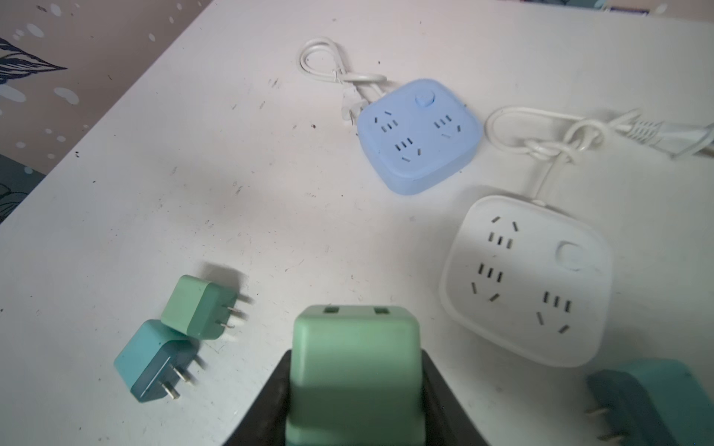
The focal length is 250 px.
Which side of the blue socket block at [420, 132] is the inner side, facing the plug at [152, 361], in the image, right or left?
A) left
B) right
A) left
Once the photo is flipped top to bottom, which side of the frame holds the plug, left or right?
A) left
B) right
A) left
